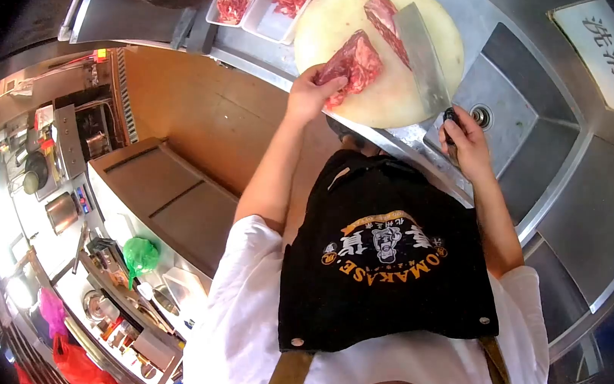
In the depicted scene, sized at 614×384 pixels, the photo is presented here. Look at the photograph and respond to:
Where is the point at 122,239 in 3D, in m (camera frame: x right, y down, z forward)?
(-1.143, 0.265, 1.080)

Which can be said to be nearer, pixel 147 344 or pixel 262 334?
pixel 262 334

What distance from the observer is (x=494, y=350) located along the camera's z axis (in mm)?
128

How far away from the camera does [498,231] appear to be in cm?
29.5

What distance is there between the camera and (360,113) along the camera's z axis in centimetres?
51.0

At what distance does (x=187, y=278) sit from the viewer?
1053 mm

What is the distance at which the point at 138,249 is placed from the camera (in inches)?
37.66

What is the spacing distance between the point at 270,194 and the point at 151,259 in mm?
1022

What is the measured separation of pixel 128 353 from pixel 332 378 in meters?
3.424

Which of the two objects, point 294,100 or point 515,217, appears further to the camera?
point 515,217

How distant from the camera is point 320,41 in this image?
0.458 meters

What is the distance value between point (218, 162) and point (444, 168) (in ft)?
5.324

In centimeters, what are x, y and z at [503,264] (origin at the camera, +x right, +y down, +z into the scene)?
(33.9, 12.2, 28.3)

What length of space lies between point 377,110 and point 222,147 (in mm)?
1485

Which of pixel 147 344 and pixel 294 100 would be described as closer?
pixel 294 100

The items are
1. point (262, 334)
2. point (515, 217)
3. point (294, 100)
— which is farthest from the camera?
point (515, 217)

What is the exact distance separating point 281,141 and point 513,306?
0.428 metres

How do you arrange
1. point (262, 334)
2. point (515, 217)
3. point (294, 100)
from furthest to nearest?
point (515, 217), point (294, 100), point (262, 334)

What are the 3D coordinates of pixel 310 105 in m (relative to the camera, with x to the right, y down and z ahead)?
(0.004, -0.152, 0.390)

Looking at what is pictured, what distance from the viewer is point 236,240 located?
353 millimetres

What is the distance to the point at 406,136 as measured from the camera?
531 millimetres

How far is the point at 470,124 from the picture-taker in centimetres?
30.6

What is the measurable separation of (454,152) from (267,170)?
32.9 centimetres
